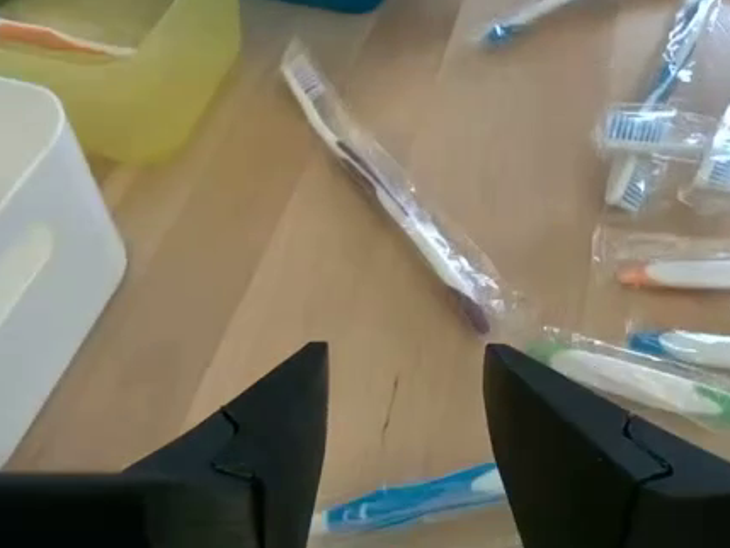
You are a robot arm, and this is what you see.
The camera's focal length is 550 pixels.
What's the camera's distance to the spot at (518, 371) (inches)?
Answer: About 3.6 inches.
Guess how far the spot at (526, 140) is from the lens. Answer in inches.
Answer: About 11.2 inches.
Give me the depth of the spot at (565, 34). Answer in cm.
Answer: About 32.8 centimeters.
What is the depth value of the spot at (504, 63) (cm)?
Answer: About 31.6 centimeters.
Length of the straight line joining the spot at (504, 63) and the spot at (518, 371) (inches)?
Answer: About 10.6 inches.
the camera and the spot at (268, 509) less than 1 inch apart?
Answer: No.
